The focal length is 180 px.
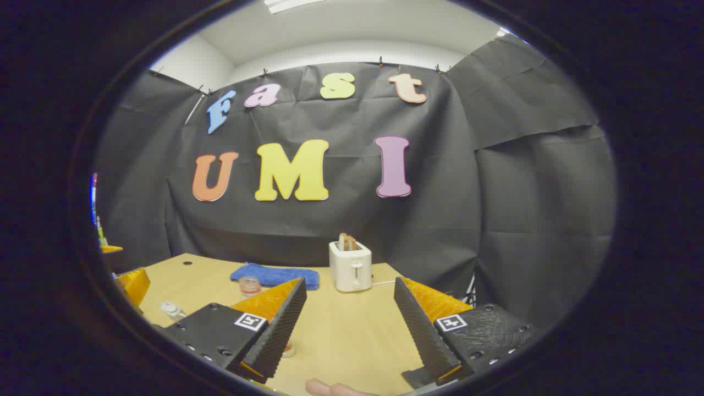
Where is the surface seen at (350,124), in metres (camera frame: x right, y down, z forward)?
(-0.019, -0.443, 0.799)

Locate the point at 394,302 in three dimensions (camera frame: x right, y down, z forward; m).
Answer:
(0.121, 0.347, 0.448)

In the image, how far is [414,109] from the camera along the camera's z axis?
29.36 inches

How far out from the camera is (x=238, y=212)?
71.8 cm

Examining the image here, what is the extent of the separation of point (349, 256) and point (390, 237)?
322 mm

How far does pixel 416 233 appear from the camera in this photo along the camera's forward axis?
0.755 meters

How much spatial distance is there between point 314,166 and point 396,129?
17.41 inches

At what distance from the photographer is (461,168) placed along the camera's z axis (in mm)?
675

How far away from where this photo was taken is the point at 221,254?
68.8 centimetres

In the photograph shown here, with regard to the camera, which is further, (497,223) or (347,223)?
(347,223)

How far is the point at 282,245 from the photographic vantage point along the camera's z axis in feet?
2.396

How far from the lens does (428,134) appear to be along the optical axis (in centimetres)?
73.5

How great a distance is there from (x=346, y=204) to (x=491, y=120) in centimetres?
77.4

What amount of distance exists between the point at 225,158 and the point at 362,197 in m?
0.781

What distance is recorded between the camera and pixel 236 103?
777mm

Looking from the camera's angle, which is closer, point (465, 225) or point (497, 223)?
point (497, 223)
